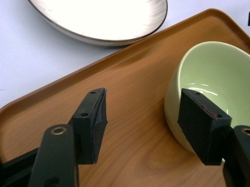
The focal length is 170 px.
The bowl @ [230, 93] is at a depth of 24.6 cm.
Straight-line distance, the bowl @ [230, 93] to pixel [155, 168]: 15.4 cm.
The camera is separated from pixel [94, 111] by 8.1 cm.
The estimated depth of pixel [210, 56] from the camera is 22.5 cm.
